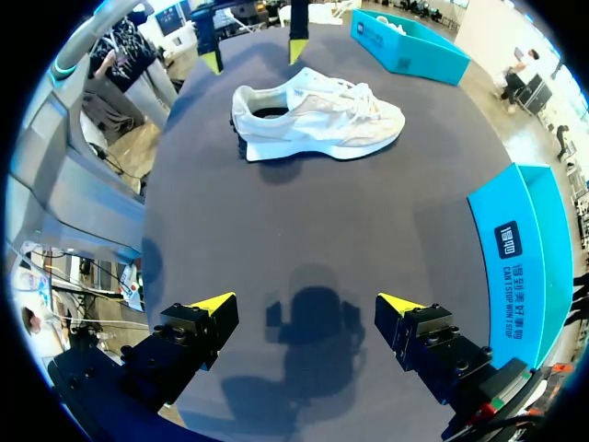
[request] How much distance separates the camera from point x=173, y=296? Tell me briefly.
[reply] Seen from the camera, point x=173, y=296 lies at a depth of 25.3 centimeters.
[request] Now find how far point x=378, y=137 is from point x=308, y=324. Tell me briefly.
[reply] The Euclidean distance from point x=308, y=324 to point x=378, y=137 measures 30.2 centimeters.
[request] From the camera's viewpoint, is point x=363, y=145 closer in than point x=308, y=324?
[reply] Nope.
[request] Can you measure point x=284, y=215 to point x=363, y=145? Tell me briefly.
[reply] The distance separating point x=284, y=215 and point x=363, y=145 is roughly 16.7 centimeters.
